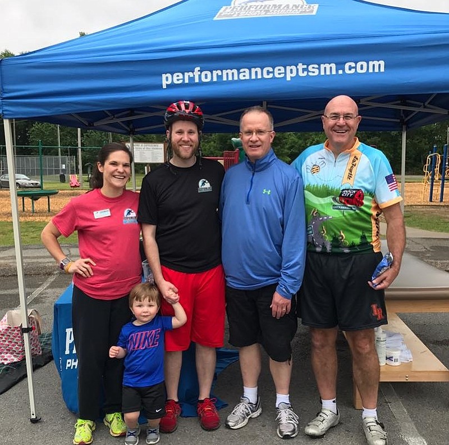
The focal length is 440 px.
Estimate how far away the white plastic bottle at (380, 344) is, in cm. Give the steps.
Opposite edges: (380, 326), (381, 366)
Physical size ≈ 27.6 cm
Size in pixels = √((381 - 380)² + (366 - 326)²) = 40 px
Distance from the camera = focal length · physical size / size in pixels = 440 · 27.6 / 40 = 303.6 cm
